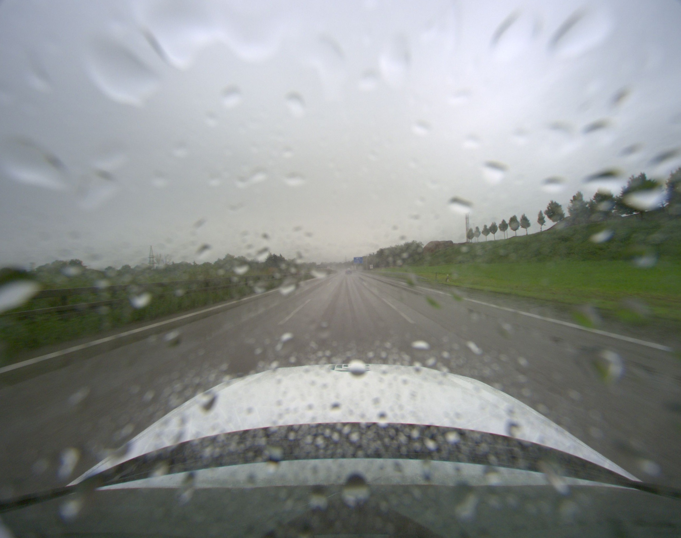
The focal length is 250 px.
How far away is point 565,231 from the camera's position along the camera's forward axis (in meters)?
42.2

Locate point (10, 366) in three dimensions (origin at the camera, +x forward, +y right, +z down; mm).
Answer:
(4259, -5600, 1636)

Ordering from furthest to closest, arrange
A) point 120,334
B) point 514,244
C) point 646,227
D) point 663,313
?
point 514,244 > point 646,227 > point 663,313 > point 120,334

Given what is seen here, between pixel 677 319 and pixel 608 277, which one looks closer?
pixel 677 319

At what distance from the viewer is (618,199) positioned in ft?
110

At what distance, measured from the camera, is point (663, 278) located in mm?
14100

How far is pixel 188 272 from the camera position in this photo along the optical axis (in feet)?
40.7

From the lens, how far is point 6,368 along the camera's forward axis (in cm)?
415

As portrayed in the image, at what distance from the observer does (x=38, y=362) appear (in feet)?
14.5

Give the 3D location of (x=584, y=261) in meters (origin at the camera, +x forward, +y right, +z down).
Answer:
(30.20, 28.40, -0.72)

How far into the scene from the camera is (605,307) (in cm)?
882

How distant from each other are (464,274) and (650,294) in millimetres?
20535

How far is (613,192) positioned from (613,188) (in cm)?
101

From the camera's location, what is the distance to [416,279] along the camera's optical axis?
107 ft

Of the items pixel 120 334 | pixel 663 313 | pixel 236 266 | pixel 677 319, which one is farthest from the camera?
pixel 236 266

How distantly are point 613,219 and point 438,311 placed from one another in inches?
1984

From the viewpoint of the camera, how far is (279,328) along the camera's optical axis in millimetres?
6765

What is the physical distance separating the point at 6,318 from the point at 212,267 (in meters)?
9.65

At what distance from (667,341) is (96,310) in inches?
519

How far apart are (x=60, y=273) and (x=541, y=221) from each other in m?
66.8

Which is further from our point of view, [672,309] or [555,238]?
[555,238]

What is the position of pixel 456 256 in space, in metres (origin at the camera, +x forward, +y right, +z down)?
(73.17, 31.93, -3.17)

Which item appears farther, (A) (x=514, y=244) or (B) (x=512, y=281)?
(A) (x=514, y=244)
